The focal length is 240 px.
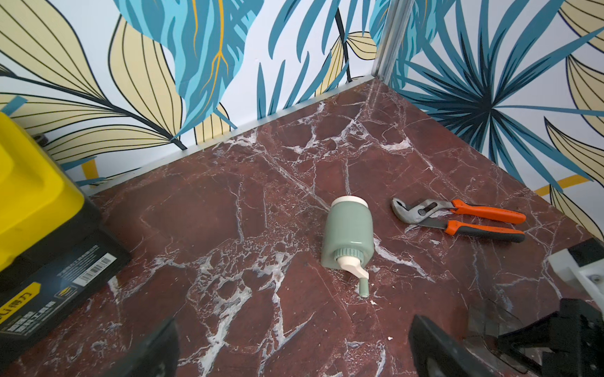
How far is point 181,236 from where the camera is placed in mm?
348

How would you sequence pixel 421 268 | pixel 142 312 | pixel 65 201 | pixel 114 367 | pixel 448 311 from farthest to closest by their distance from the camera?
1. pixel 421 268
2. pixel 448 311
3. pixel 142 312
4. pixel 65 201
5. pixel 114 367

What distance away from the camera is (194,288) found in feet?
1.02

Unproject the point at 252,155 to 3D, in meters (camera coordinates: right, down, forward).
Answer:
(-0.094, -0.058, 0.446)

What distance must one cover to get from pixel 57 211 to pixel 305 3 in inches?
18.12

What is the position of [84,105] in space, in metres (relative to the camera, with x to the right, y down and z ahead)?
(-0.314, -0.113, 0.332)

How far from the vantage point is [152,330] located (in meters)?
0.28

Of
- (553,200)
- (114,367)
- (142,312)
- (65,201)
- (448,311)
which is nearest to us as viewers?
(114,367)

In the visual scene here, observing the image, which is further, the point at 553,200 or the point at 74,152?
the point at 553,200

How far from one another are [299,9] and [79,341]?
0.56m

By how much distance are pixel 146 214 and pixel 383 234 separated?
1.221ft

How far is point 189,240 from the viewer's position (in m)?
0.35

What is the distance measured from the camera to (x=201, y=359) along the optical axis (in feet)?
0.88

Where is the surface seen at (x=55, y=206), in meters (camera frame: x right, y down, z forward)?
(-0.215, 0.015, 0.199)

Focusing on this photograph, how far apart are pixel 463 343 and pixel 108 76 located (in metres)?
0.58

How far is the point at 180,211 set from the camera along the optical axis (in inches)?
14.62

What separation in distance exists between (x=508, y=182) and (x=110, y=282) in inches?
25.85

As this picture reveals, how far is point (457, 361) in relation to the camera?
7.0 cm

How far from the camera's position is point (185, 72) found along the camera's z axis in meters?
0.39

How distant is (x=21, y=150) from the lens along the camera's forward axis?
8.23 inches

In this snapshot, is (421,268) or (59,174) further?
(421,268)

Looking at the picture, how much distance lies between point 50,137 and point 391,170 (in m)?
0.54

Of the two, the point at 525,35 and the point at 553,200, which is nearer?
the point at 525,35
